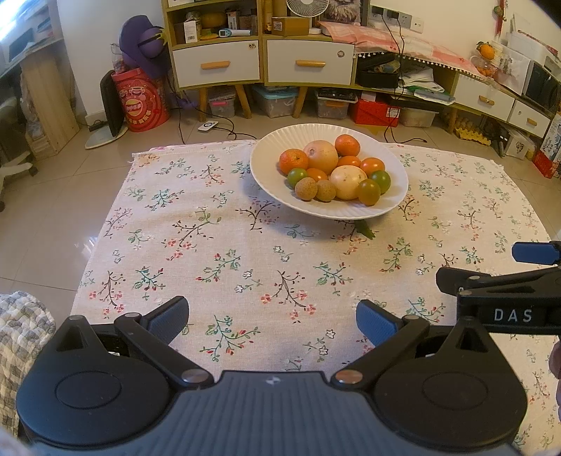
From the lens, point <254, 327> is about 232 mm away.
The depth gap between point <276, 126> and the farther point <100, 126> is 174 mm.
The direct distance between point <395, 181> and point <261, 226> works out to 185 mm.
